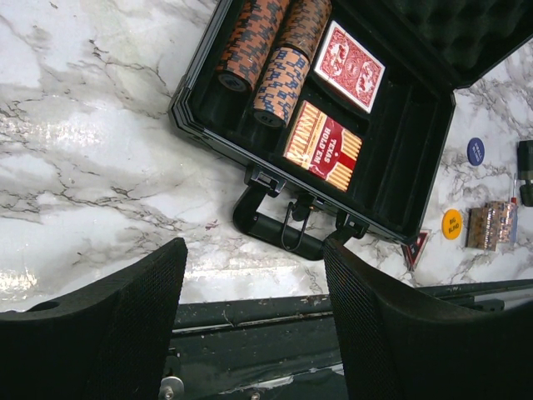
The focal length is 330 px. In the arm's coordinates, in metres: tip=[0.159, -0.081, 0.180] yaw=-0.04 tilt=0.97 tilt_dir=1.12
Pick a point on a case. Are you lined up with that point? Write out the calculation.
Case: pixel (435, 46)
Spot straight below the gripper: (166, 221)
Gap right in the image ≈ 0.311 m
Gap up in the image ≈ 0.211 m
Image right, in the arm's axes = (cos(yaw), sin(yaw)) = (cos(-0.04), sin(-0.04)) = (0.999, -0.040)
Image up, in the arm's axes = (-sin(yaw), cos(yaw)) = (0.040, 0.999)
Move = gap right × image right + gap up × image up = 0.311 × (0.999, -0.040) + 0.211 × (0.040, 0.999) = (0.319, 0.198) m
Target = tip + move = (0.159, -0.081) + (0.319, 0.198) = (0.478, 0.117) m
Length of the move = √(0.319² + 0.198²) = 0.375 m
Lined up (within 0.02 m)? 0.375 ≥ 0.02, so no
